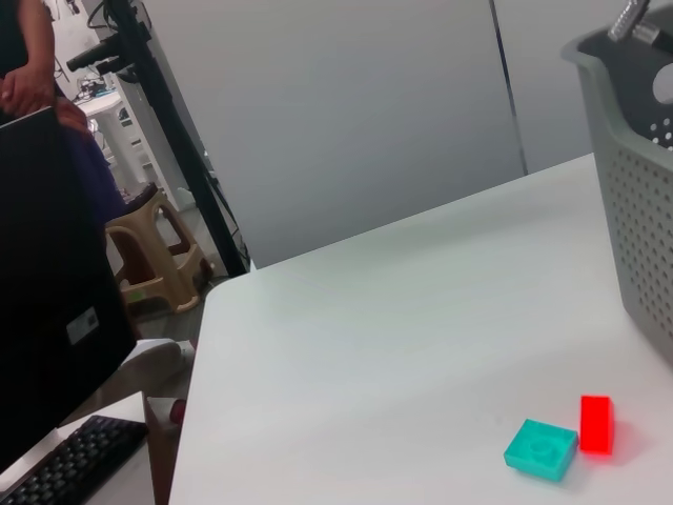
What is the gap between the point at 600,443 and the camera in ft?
1.16

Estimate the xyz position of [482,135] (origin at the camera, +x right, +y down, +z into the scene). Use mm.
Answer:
(174, -152, 798)

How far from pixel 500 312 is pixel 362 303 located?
0.14m

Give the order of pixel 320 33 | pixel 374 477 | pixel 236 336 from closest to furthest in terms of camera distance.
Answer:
pixel 374 477 < pixel 236 336 < pixel 320 33

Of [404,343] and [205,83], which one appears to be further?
[205,83]

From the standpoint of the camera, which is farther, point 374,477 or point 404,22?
point 404,22

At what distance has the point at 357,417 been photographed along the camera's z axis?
1.489ft

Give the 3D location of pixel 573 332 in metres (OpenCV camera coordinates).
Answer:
(0.165, 0.055, 0.459)

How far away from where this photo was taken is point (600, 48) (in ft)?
1.34

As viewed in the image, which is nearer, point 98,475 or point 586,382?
point 586,382

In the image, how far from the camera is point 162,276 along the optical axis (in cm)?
241.9

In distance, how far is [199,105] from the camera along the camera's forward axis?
76.5cm

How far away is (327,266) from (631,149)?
1.322 ft

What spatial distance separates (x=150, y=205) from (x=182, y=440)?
6.554 ft

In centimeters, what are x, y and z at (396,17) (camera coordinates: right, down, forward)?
(6.2, -27.3, 73.3)

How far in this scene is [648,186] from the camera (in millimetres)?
332

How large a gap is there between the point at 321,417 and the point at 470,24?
500 mm

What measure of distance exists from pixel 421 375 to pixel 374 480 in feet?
0.33

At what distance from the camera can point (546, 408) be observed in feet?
1.32

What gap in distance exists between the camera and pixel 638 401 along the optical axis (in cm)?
38.3

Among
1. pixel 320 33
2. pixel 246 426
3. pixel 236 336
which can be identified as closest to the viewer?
pixel 246 426

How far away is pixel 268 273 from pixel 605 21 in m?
0.49

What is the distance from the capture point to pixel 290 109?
77.2 cm
